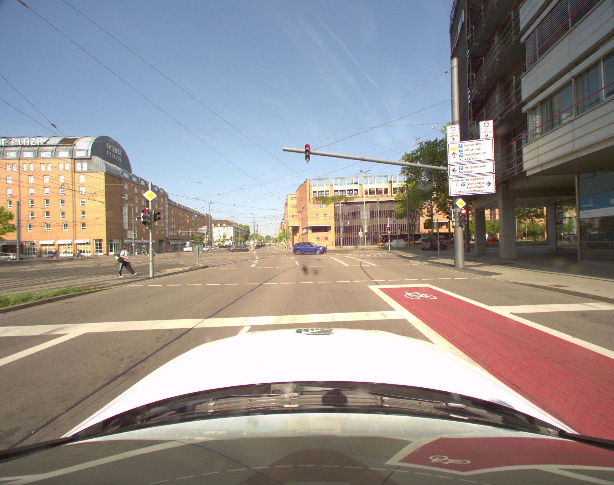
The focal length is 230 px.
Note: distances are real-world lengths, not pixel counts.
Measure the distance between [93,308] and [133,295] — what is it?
132cm

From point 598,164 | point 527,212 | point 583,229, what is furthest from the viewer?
point 527,212

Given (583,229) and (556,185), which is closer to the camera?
(583,229)

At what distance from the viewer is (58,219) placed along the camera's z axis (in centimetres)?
5306

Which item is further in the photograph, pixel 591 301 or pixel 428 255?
pixel 428 255

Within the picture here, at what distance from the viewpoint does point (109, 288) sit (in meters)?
7.86

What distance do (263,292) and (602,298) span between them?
28.7 ft

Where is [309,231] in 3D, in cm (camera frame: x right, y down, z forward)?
(-59, -276, 6889)

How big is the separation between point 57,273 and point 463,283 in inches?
941

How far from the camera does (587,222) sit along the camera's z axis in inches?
406

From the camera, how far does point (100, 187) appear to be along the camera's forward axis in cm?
5337

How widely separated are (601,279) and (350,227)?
57.8m

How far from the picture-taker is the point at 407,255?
23.7m

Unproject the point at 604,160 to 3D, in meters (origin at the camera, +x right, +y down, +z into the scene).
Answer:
(11.42, -3.10, 8.95)

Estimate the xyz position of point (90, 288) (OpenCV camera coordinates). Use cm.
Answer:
(-786, 166, 819)

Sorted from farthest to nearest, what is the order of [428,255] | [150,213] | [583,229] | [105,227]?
[150,213]
[105,227]
[428,255]
[583,229]

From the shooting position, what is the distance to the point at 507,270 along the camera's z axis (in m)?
10.4

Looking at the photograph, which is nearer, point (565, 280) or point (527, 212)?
point (565, 280)

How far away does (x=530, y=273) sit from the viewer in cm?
927

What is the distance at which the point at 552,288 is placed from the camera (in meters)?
6.82

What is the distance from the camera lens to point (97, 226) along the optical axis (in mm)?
53352

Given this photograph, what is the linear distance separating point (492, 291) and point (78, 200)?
7616 cm

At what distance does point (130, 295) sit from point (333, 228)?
6146 centimetres
